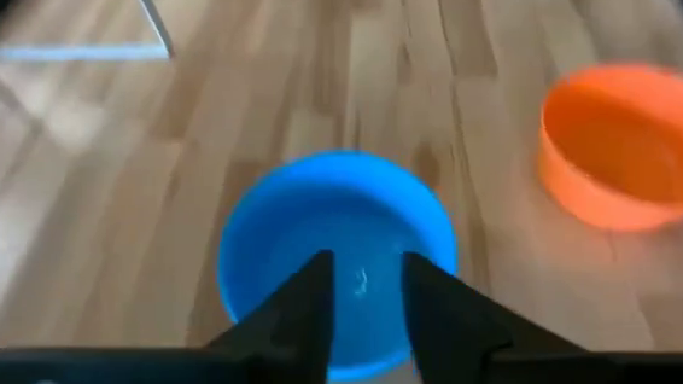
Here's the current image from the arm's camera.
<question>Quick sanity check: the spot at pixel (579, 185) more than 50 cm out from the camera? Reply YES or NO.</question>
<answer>NO.</answer>
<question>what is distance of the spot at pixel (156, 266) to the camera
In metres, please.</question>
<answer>Somewhere near 0.270 m.</answer>
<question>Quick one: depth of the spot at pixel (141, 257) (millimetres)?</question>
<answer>Looks like 275 mm.</answer>
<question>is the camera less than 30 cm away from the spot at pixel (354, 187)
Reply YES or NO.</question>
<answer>YES.</answer>
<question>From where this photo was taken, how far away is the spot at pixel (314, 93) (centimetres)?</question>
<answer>Around 35.2 cm.</answer>
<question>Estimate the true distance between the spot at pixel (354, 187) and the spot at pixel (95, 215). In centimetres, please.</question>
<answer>Looks like 20.6 cm.</answer>
